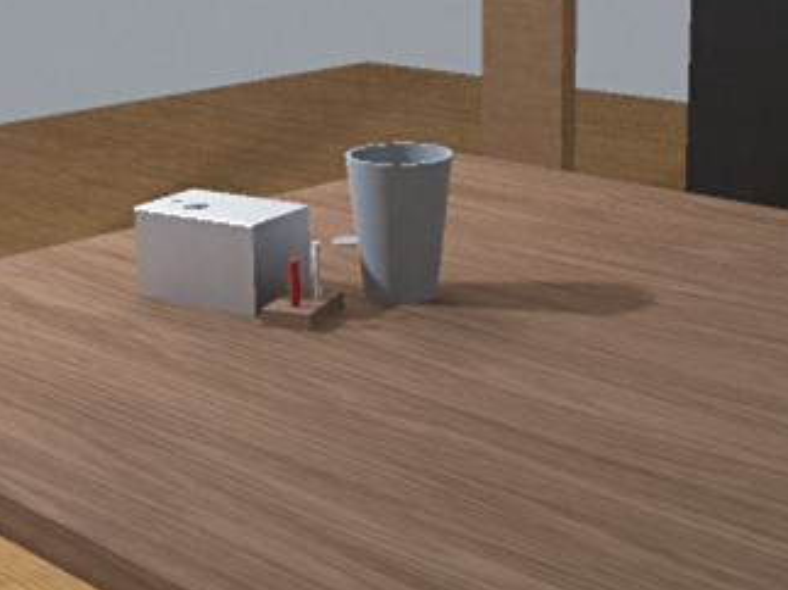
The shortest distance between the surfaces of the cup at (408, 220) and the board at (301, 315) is 3 cm.
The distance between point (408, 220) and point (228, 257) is 13 cm.
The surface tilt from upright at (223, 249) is 0 degrees.
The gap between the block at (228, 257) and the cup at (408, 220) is 3 cm.
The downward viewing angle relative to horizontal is 17 degrees.
